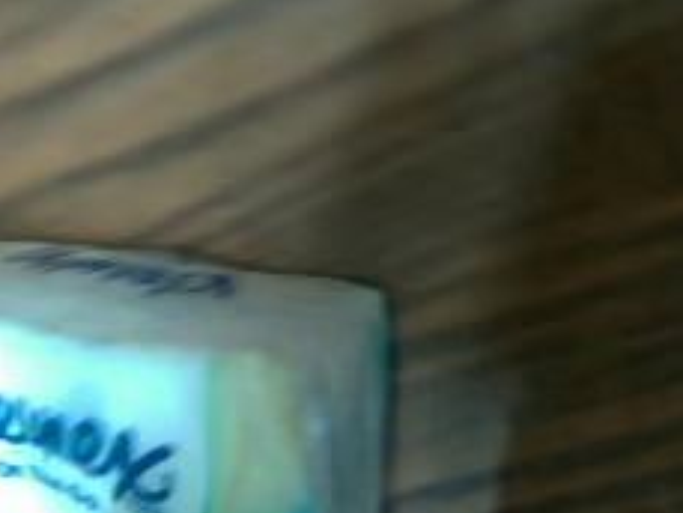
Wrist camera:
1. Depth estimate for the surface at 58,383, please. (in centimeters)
8.8 centimeters
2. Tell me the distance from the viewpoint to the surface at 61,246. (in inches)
4.3 inches
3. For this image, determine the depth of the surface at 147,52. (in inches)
3.9 inches
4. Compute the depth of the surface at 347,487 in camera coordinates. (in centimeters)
9.5 centimeters
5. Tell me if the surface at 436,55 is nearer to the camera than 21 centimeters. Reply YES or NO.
YES
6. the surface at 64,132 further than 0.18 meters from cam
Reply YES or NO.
NO
